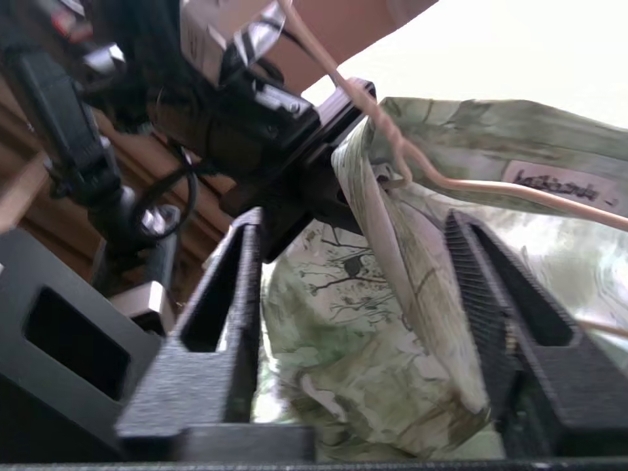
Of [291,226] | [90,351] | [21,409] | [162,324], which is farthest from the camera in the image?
[162,324]

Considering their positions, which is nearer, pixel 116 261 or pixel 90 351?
pixel 90 351

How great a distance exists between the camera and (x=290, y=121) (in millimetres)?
212

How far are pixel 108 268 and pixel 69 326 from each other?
0.924 feet

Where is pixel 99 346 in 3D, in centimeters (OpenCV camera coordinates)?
(-23.7, 12.3, 47.1)

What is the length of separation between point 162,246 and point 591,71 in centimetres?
63.5

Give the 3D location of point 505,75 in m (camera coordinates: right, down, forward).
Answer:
(0.231, -0.193, 0.501)

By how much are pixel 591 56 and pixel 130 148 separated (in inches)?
56.90

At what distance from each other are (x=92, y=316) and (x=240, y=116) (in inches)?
13.66

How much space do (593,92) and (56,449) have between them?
0.607 metres

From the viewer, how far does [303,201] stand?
8.84 inches

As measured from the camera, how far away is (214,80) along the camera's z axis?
0.222 metres

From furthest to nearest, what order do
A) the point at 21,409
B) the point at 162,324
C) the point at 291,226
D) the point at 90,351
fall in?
1. the point at 162,324
2. the point at 90,351
3. the point at 21,409
4. the point at 291,226

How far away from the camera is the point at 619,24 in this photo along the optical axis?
43.3 cm

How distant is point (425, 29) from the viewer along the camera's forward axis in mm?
681

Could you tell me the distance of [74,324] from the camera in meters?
0.447

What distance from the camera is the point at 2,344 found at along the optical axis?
1.124 ft

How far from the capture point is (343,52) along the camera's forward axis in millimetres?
1483

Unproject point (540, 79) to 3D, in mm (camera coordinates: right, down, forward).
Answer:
(252, -174, 460)

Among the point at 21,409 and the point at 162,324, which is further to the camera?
the point at 162,324

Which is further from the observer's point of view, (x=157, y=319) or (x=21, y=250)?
(x=157, y=319)

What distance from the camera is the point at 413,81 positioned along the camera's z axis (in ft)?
2.010

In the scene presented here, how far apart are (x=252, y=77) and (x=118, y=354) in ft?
1.289
